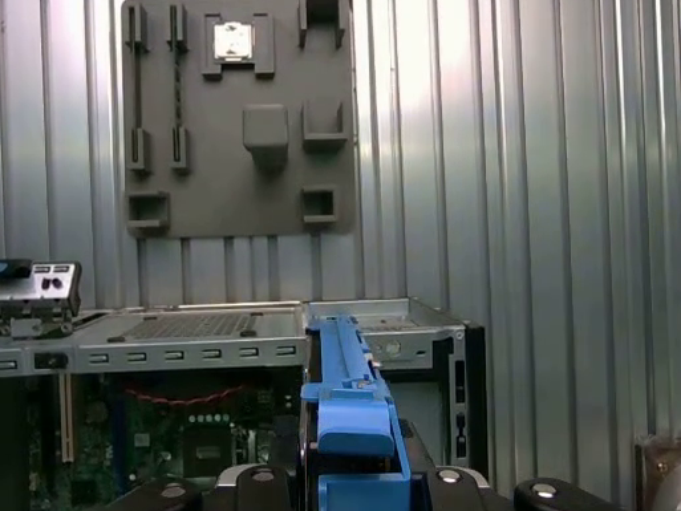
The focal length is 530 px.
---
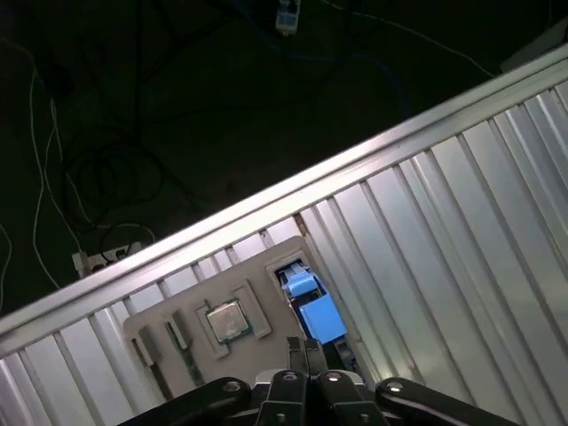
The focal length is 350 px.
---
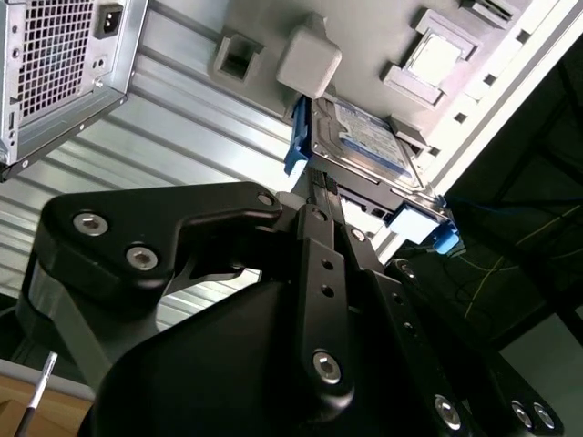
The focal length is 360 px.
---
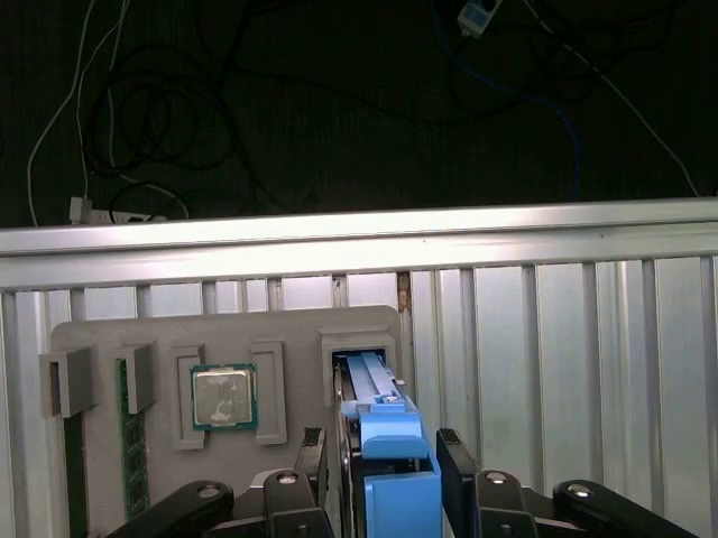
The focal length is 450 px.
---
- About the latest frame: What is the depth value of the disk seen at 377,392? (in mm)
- I'd estimate 157 mm.
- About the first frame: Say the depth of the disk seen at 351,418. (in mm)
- It's 123 mm away.
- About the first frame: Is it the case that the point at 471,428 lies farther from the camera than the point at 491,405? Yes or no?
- no
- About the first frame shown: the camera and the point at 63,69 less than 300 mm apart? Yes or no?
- no
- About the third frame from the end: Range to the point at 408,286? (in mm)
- 375 mm or so.
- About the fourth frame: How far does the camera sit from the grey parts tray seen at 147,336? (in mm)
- Around 259 mm.
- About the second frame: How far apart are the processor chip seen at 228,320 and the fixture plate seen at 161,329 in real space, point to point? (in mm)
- It's about 71 mm.
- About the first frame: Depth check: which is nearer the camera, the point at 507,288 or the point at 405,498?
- The point at 405,498 is in front.
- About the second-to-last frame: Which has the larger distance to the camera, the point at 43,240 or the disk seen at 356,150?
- Probably the disk seen at 356,150.
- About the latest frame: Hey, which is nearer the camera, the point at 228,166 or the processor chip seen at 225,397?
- The nearer one is the processor chip seen at 225,397.
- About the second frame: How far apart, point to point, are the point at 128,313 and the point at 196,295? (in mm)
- Best guess: 76 mm.
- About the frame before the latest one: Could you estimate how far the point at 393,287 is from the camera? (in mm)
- Roughly 100 mm.
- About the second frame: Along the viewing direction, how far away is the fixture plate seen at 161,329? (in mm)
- Close to 354 mm.
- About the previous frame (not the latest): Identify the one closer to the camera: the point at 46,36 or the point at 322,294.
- The point at 322,294 is in front.
